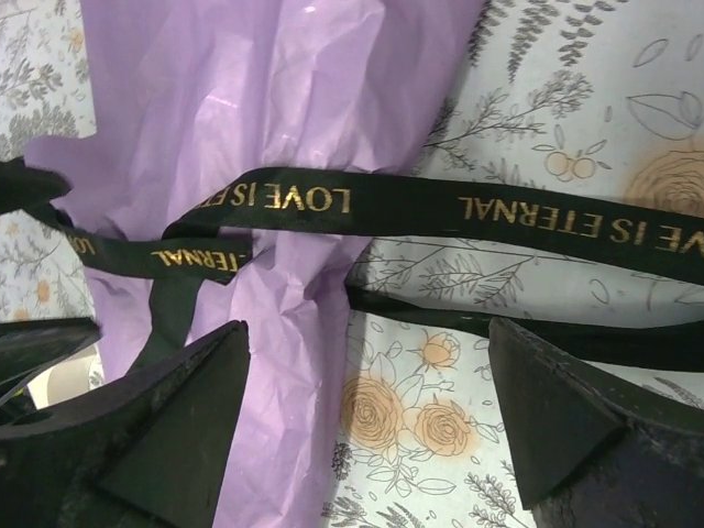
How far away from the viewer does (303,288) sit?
0.192 m

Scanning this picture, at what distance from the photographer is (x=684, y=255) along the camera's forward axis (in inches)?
6.25

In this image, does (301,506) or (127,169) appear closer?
(301,506)

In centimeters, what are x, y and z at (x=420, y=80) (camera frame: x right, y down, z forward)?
(2.7, -7.1, 18.4)

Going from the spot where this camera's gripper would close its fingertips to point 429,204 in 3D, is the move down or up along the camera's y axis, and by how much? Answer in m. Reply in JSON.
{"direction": "up", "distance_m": 0.044}

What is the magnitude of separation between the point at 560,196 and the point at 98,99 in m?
0.271

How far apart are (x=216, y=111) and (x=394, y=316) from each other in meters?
0.128

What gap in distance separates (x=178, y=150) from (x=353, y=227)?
0.370ft

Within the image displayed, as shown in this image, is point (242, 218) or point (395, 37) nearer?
point (395, 37)

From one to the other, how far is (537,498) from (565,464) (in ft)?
0.073

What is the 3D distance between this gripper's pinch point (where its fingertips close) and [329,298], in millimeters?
65

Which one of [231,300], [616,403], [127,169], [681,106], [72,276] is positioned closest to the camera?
[616,403]

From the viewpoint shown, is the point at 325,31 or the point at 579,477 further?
the point at 325,31

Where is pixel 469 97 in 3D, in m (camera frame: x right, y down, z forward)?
(0.051, -0.073, 0.207)

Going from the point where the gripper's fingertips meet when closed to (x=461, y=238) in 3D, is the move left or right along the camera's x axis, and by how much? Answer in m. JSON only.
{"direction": "right", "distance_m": 0.042}

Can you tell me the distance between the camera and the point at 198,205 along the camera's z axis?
21.3 centimetres

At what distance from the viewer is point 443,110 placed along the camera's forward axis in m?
0.213

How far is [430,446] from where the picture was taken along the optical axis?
0.764 feet

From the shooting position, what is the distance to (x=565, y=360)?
0.340 ft

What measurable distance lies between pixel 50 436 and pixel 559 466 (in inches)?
3.46

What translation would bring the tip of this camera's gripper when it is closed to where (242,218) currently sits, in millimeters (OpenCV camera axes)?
(-50, -39, 49)

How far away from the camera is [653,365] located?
0.174 metres

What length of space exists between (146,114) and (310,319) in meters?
0.155

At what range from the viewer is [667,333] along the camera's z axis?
17.4 cm

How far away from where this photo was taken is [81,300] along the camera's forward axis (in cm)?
38.2

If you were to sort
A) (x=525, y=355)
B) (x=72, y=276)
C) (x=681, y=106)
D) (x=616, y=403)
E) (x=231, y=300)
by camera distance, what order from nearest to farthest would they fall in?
1. (x=616, y=403)
2. (x=525, y=355)
3. (x=681, y=106)
4. (x=231, y=300)
5. (x=72, y=276)

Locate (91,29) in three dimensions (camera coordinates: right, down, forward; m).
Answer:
(-0.152, -0.138, 0.284)
